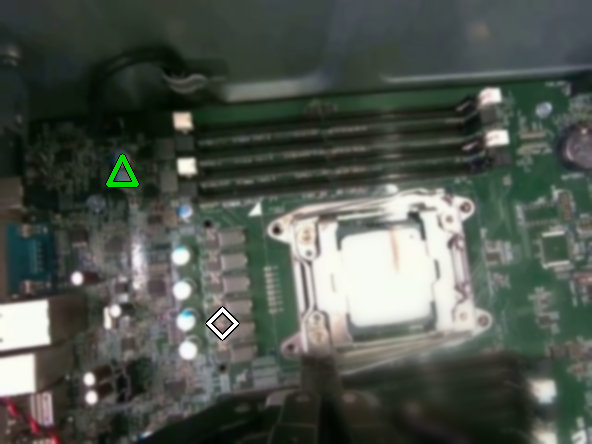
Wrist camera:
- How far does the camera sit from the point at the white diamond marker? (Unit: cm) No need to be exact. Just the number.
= 17
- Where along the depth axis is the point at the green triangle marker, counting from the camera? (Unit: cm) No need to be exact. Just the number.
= 16
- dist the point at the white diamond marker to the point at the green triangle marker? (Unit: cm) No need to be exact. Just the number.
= 8
